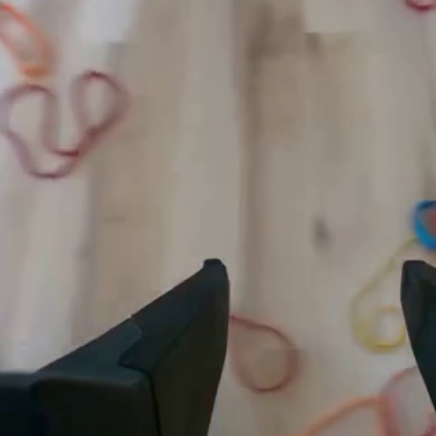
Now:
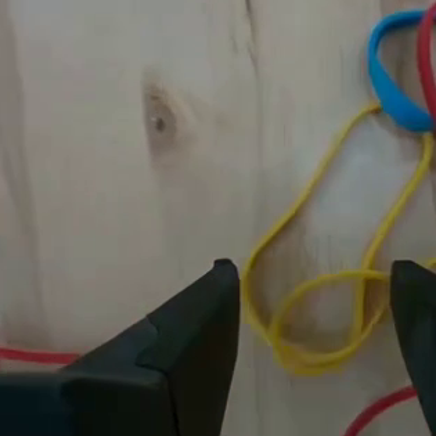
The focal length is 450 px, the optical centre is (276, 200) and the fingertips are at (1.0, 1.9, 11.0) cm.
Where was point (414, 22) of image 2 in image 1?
[432, 204]
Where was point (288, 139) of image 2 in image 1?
[375, 248]
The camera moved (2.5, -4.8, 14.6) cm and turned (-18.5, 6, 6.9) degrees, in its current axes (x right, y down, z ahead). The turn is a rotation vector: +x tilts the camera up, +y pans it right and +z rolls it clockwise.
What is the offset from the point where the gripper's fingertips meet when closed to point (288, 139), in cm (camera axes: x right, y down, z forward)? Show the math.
In image 1: (375, 248)
Lens distortion: small
Without the rotation = (375, 248) rotated by (18.5, -6, -6.9) degrees = (324, 92)
Disparity in y = 92 - 139 = -47 px
Pixels from centre = 92 - 200 = -108 px
Depth = (focal length * move down - pixels from centre * move ahead) / disparity = (450 * (-4.8) - (-108) * 14.6) / (-47) = (-2160 - (-1576.8)) / (-47) = -583.2 / (-47) = 12.4 cm
Right of the camera = (x - centre x) * depth / focal length = (288 - 276) * 12.4 / 450 = 0.3 cm
Down from the camera = (y - centre y) * depth / focal length = (139 - 200) * 12.4 / 450 = -1.7 cm
Offset = (right, down, depth) - fingertips = (0.3, -1.7, 12.4) - (1.0, 1.9, 11.0) = (-0.7, -3.6, 1.4) cm
Between the fingers? no
